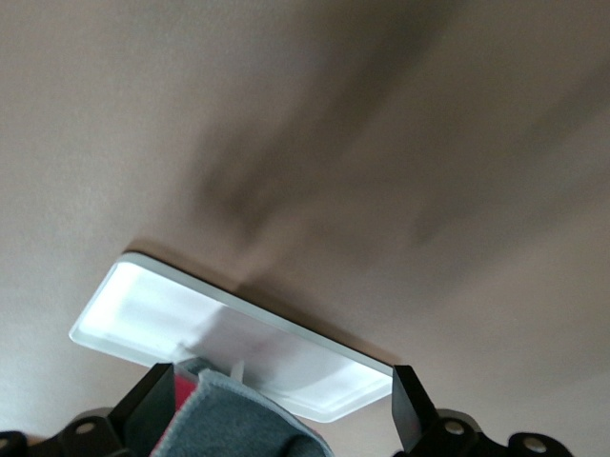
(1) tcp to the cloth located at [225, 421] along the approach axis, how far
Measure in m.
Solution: 0.022
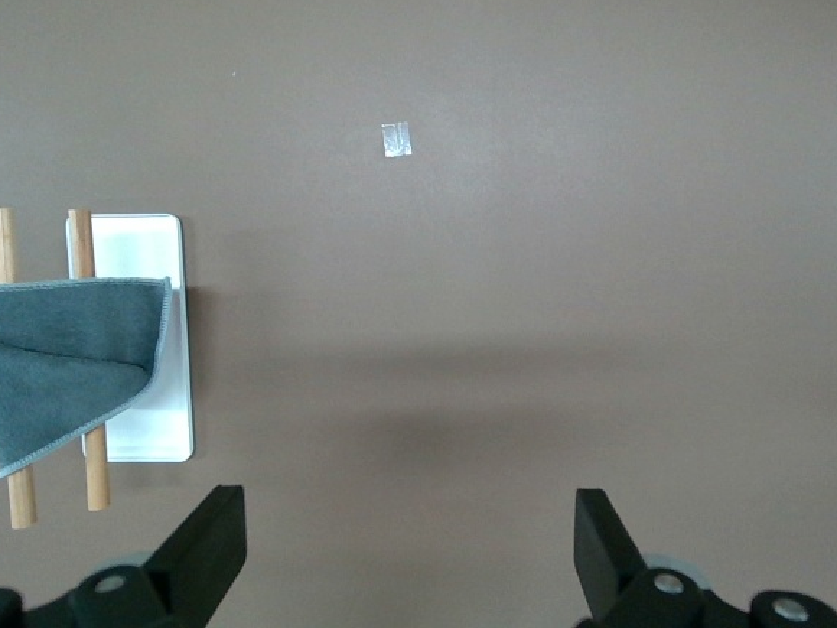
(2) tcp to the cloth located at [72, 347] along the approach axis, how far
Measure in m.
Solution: 0.265
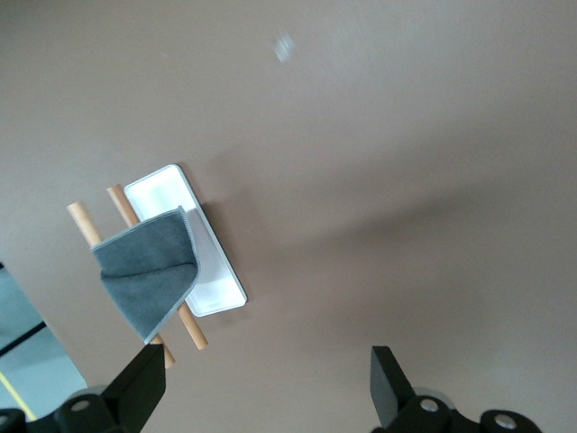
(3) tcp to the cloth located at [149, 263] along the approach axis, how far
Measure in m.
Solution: 0.273
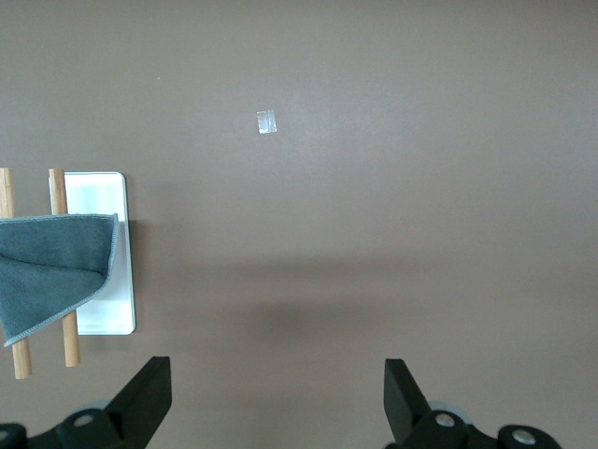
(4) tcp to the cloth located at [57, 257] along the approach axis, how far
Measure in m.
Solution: 0.260
